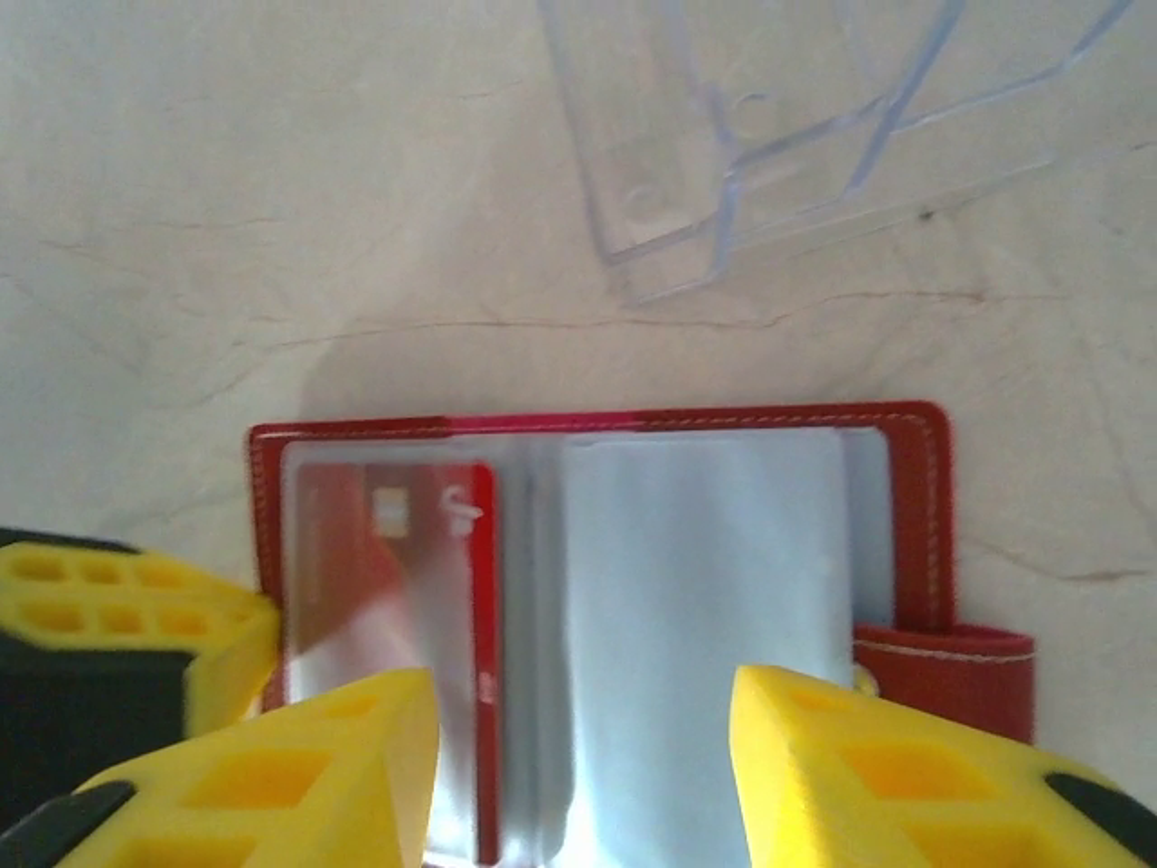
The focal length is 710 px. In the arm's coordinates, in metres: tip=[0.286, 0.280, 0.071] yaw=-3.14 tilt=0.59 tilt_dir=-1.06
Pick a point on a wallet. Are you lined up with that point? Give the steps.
Wallet: at (584, 568)
Going straight down, the gripper lands at: (657, 627)
Error right in the picture ≈ -0.015 m
Error up in the picture ≈ 0.011 m
Picture right, in the arm's axes = (cos(yaw), sin(yaw)) = (cos(-3.14), sin(-3.14)) = (-1.000, -0.002)
Picture up, in the arm's axes = (-sin(yaw), cos(yaw)) = (0.002, -1.000)
Move = error right * picture right + error up * picture up = -0.015 * (-1.000, -0.002) + 0.011 * (0.002, -1.000) = (0.015, -0.011) m
New position = tip + move = (0.286, 0.280) + (0.015, -0.011) = (0.301, 0.269) m
Length of the move = sqrt(0.015^2 + (-0.011)^2) = 0.019 m
Lined up (within 0.02 m)? 0.019 < 0.02, so yes
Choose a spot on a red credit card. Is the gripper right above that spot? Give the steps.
Red credit card: at (391, 543)
Going straight down, the gripper lands at: (657, 627)
Error right in the picture ≈ -0.060 m
Error up in the picture ≈ 0.015 m
Picture right, in the arm's axes = (cos(yaw), sin(yaw)) = (cos(-3.14), sin(-3.14)) = (-1.000, -0.002)
Picture up, in the arm's axes = (-sin(yaw), cos(yaw)) = (0.002, -1.000)
Move = error right * picture right + error up * picture up = -0.060 * (-1.000, -0.002) + 0.015 * (0.002, -1.000) = (0.060, -0.015) m
New position = tip + move = (0.286, 0.280) + (0.060, -0.015) = (0.346, 0.265) m
Length of the move = sqrt(0.060^2 + (-0.015)^2) = 0.062 m
Lined up (within 0.02 m)? 0.062 >= 0.02, so no
